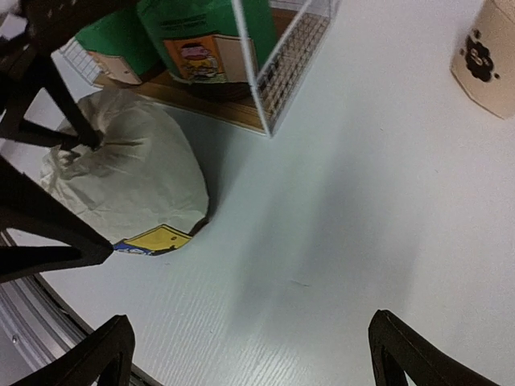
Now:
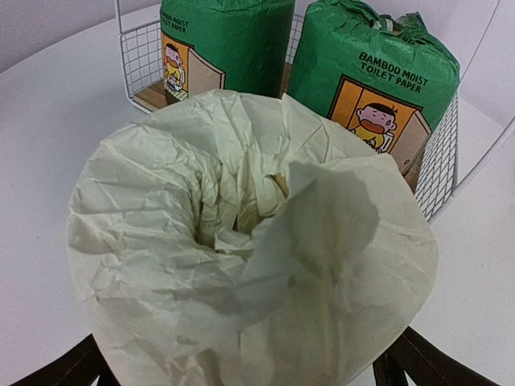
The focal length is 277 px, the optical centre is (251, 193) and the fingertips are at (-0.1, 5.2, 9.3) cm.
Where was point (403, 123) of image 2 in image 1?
[212, 46]
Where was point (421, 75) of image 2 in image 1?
[198, 14]
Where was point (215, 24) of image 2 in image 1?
[97, 34]
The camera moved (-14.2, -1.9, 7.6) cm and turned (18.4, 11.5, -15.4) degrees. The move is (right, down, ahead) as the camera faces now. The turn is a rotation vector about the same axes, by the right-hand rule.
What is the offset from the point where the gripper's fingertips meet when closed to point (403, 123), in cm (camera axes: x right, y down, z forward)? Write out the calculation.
Match in image 1: (212, 46)
Lens distortion: too large to triangulate
Depth by eye ~ 14.7 cm
Right of the camera ~ 9.2 cm
Down from the camera ~ -4.3 cm
From the fingertips = (right, down, depth) - fingertips = (9.2, -4.3, 14.7) - (-0.1, 5.2, 9.3) = (9.3, -9.5, 5.4) cm
Between the fingers? no
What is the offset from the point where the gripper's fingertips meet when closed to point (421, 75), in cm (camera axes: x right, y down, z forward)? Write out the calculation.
Match in image 1: (198, 14)
Lens distortion: too large to triangulate
Depth by eye ~ 12.5 cm
Right of the camera ~ 9.5 cm
Down from the camera ~ -6.6 cm
From the fingertips = (right, down, depth) - fingertips = (9.5, -6.6, 12.5) - (-0.1, 5.2, 9.3) = (9.6, -11.8, 3.2) cm
Between the fingers? no
